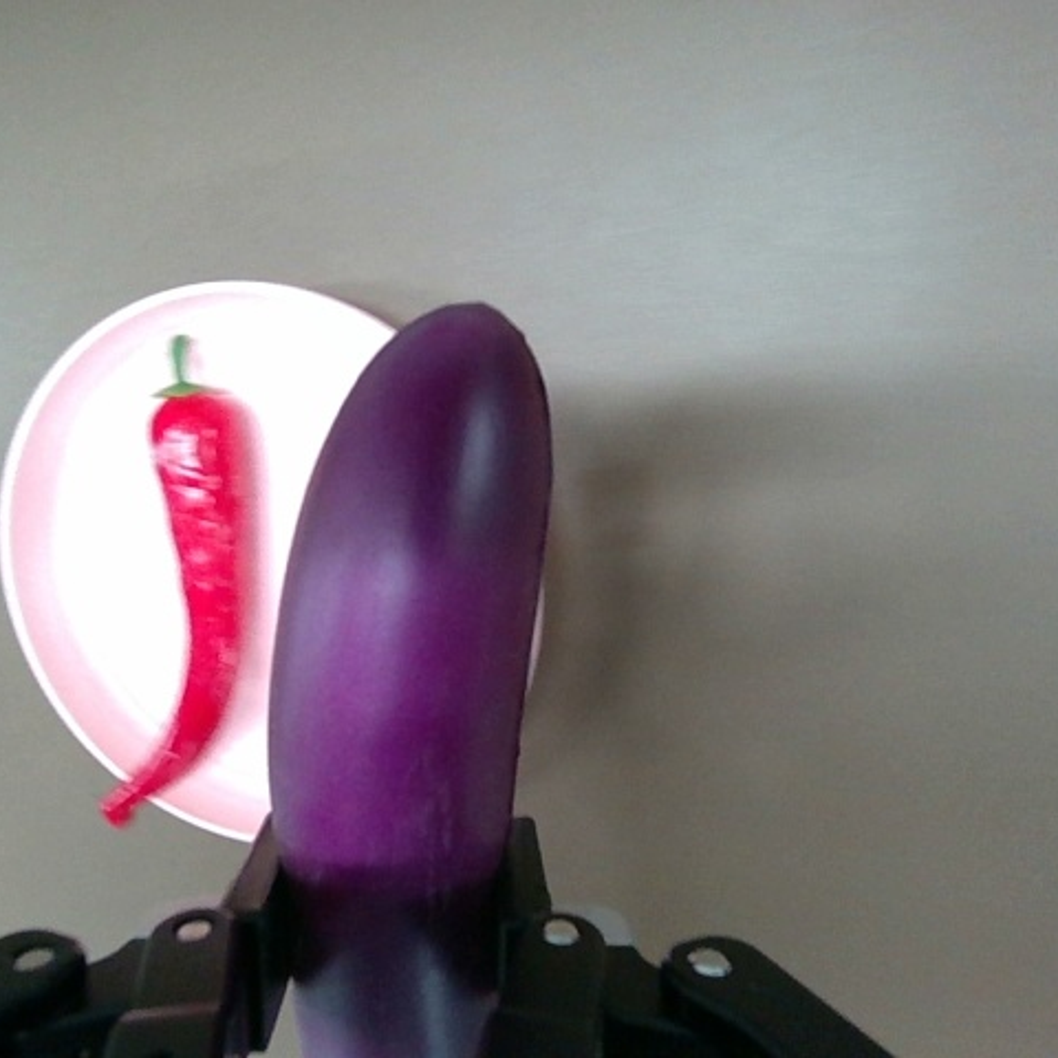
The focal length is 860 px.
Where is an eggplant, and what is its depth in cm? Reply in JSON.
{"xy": [413, 574], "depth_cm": 11.3}
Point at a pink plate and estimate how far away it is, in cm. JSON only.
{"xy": [89, 578], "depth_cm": 31.9}
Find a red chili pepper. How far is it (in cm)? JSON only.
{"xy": [197, 424], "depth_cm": 28.8}
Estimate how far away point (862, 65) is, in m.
0.234
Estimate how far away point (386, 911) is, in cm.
12.2
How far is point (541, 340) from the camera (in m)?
0.271
